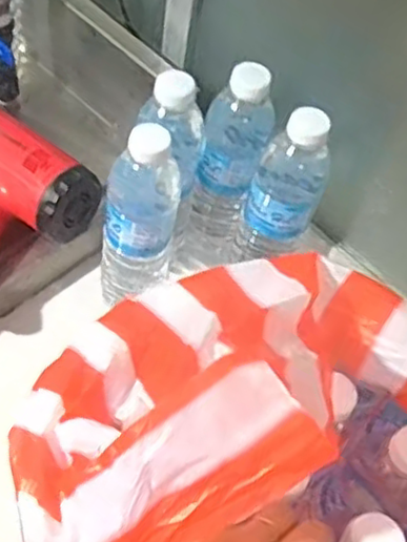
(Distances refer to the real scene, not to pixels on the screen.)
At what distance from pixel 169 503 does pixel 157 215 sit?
12.71 inches

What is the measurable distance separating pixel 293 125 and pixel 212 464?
35.8 centimetres

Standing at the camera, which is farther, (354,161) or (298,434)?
(354,161)

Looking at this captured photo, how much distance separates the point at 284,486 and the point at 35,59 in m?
0.67

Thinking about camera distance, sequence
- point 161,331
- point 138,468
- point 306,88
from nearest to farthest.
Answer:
point 138,468 → point 161,331 → point 306,88

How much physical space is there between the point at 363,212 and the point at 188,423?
0.44 metres

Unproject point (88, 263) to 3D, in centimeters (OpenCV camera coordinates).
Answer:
(-11.5, -0.7, 69.8)

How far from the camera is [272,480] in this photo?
28.3 centimetres

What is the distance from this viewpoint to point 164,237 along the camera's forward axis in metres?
0.60

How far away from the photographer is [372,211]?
0.67 m

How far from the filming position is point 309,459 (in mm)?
280

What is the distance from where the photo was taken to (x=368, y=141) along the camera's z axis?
64.8 centimetres

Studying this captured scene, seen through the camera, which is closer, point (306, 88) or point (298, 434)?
point (298, 434)

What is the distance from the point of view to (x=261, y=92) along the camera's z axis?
0.60 metres

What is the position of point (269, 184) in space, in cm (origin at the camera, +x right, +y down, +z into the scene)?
(5.4, -7.0, 61.3)

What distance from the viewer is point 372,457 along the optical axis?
449 millimetres

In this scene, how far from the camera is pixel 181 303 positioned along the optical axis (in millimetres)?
446

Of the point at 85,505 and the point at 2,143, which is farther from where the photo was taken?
the point at 2,143

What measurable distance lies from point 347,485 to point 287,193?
0.848 ft

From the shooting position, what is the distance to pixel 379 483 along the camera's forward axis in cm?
44.2

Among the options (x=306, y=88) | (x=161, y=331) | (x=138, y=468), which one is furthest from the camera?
(x=306, y=88)

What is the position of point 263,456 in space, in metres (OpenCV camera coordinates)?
(0.025, 0.075, 0.278)

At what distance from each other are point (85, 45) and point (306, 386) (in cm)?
56.7
